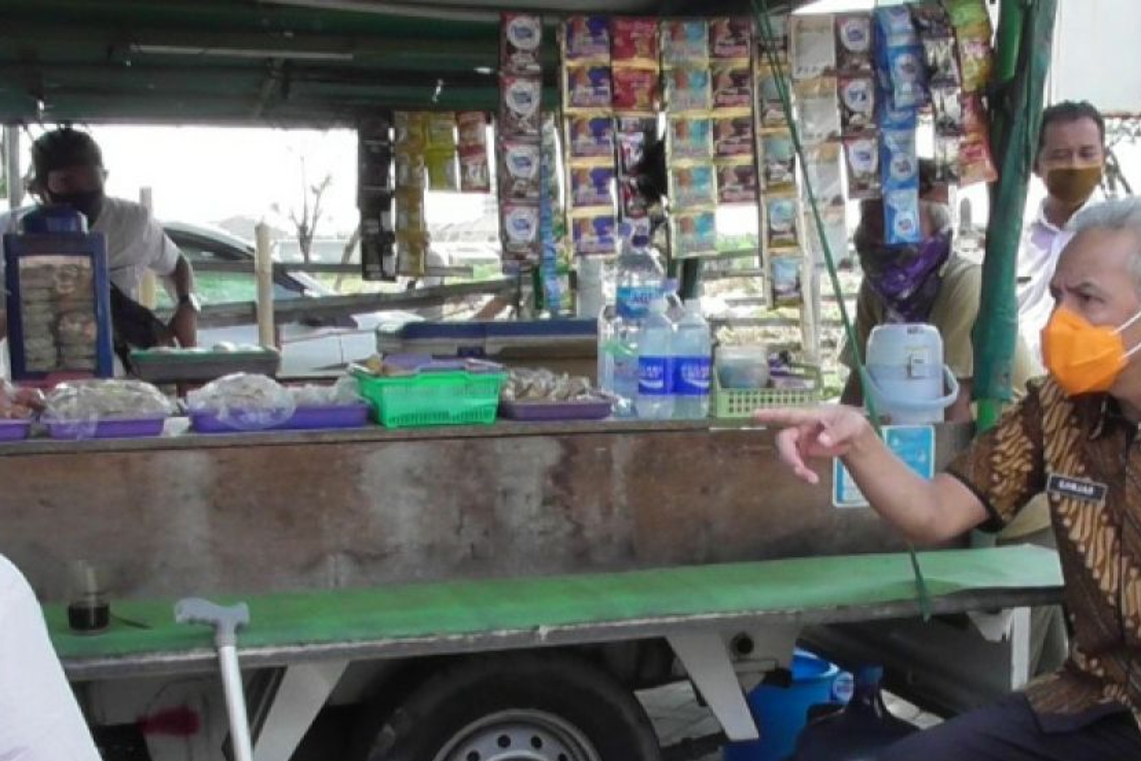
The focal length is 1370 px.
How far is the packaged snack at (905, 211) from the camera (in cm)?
367.4
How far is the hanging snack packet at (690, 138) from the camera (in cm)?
379.5
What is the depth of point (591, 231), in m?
3.951
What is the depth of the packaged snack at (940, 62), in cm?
357.6
